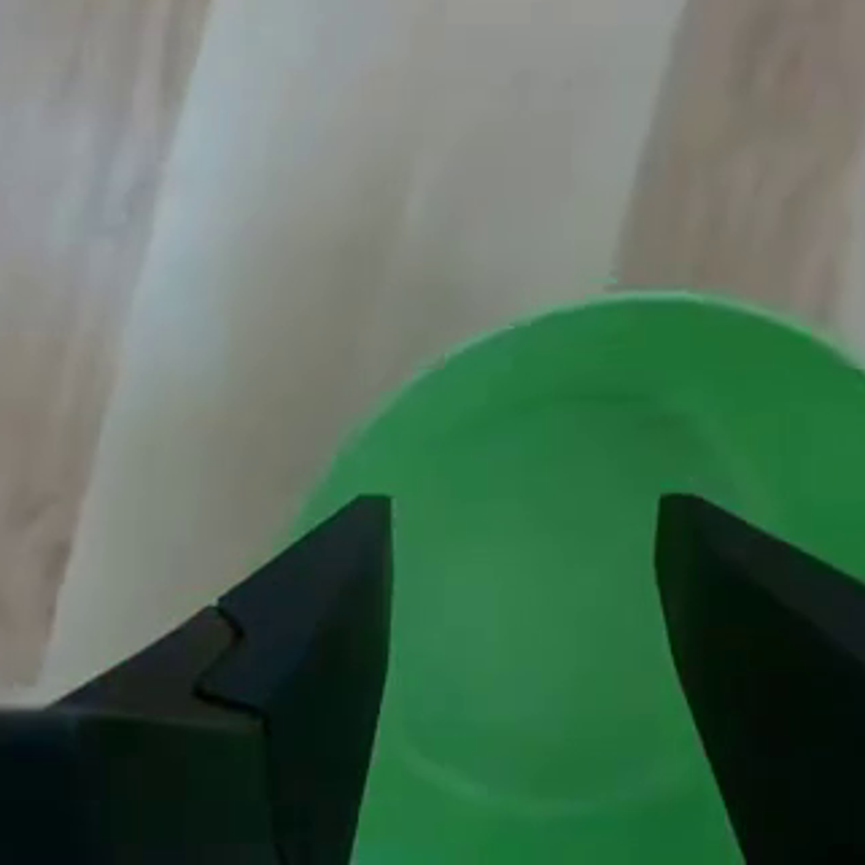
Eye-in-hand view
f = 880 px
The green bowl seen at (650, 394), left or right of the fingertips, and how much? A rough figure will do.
3 cm right
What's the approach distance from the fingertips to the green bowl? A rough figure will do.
6 cm
